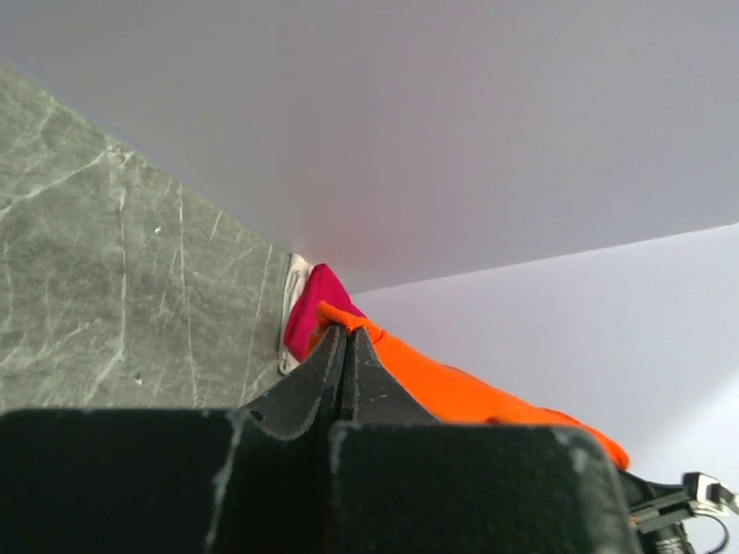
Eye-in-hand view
Prompt: What's the range from the camera to the spot at pixel (83, 500)?
Response: 0.030 meters

Prompt: Of the two, the spot at pixel (120, 286) and the spot at pixel (443, 224), which is closest to the camera?
Response: The spot at pixel (120, 286)

Prompt: What's the additional depth of the spot at pixel (216, 292) compared with the spot at pixel (36, 364)?
Response: 0.267 meters

Prompt: the camera and the spot at pixel (249, 36) more than 1 meter apart?
Response: No

Prompt: How far off is the spot at pixel (249, 36) from the spot at pixel (120, 286)?
Response: 0.316 meters

